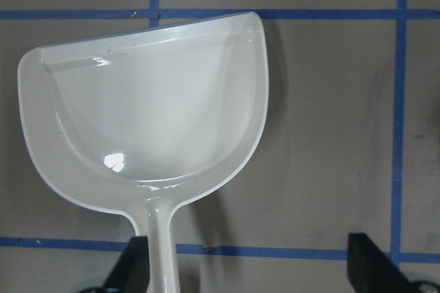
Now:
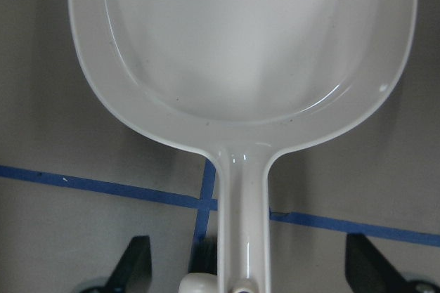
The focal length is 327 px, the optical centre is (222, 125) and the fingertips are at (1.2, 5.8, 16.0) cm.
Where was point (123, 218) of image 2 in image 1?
[87, 267]
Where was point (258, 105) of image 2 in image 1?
[179, 163]
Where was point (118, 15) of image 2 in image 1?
[64, 109]
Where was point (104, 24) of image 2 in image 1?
[52, 119]
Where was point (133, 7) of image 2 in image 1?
[75, 102]
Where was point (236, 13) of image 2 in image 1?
[153, 96]
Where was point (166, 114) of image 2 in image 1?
[106, 182]
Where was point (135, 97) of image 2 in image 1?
[79, 173]
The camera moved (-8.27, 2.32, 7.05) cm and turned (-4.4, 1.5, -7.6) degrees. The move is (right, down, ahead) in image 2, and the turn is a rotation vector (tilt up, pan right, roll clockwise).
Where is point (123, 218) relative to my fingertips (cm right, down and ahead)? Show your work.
In image 1: (87, 267)
Lens distortion: small
With the camera's turn undone = (87, 267) rotated by (4.4, -1.5, 7.6) degrees = (65, 221)
Shift in x = 65 - 123 = -58 px
Pixels from centre = 65 - 222 = -157 px
Depth = (focal length * move right - pixels from centre * move ahead) / shift = (327 * (-8.27) - (-157) * 7.05) / (-58) = (-2704.29 - (-1106.85)) / (-58) = -1597.44 / (-58) = 27.5 cm
Right of the camera = (x - centre x) * depth / focal length = (123 - 222) * 27.5 / 327 = -8.3 cm
Down from the camera = (y - centre y) * depth / focal length = (218 - 125) * 27.5 / 327 = 7.8 cm
From the fingertips = (right, down, depth) - fingertips = (-8.3, 7.8, 27.5) - (1.2, 5.8, 16.0) = (-9.5, 2.0, 11.5) cm
Between the fingers? no
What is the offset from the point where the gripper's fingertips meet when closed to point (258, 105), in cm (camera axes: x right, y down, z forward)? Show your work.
In image 1: (179, 163)
Lens distortion: small
With the camera's turn undone = (179, 163) rotated by (4.4, -1.5, 7.6) degrees = (168, 131)
Shift in x = 168 - 258 = -90 px
Pixels from centre = 168 - 222 = -54 px
Depth = (focal length * move right - pixels from centre * move ahead) / shift = (327 * (-8.27) - (-54) * 7.05) / (-90) = (-2704.29 - (-380.7)) / (-90) = -2323.59 / (-90) = 25.8 cm
Right of the camera = (x - centre x) * depth / focal length = (258 - 222) * 25.8 / 327 = 2.8 cm
Down from the camera = (y - centre y) * depth / focal length = (105 - 125) * 25.8 / 327 = -1.6 cm
From the fingertips = (right, down, depth) - fingertips = (2.8, -1.6, 25.8) - (1.2, 5.8, 16.0) = (1.6, -7.4, 9.8) cm
Between the fingers? no
